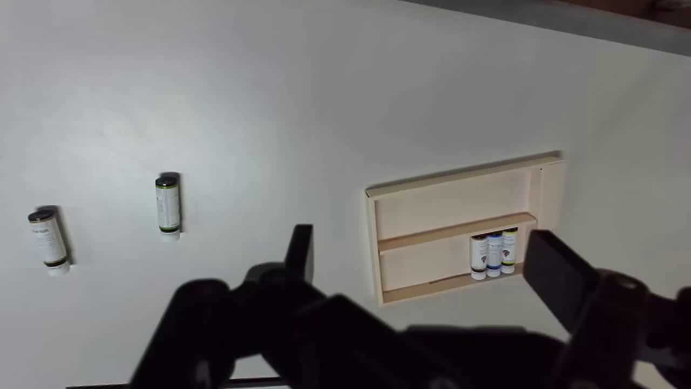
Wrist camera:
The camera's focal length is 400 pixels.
<question>Out of point <339, 275> and point <418, 360>, which is closer in?</question>
<answer>point <418, 360></answer>
<question>Compute the norm of the vector from point <388, 269> to point <336, 186>. In inches, please. A rough figure will do.</question>
<answer>6</answer>
<question>Say the depth of point <388, 269>. In inches, please. A rough figure will do.</question>
<answer>23</answer>
<question>camera to point <298, 232> distance pls
In inches, please. A rough figure will do.</question>
<answer>6</answer>
<question>Of the two, point <336, 186> and point <429, 301>, which one is farther back?</question>
<answer>point <429, 301></answer>
<question>Estimate how far from the lens point <152, 41> is. In inches, please. A rough figure will do.</question>
<answer>16</answer>
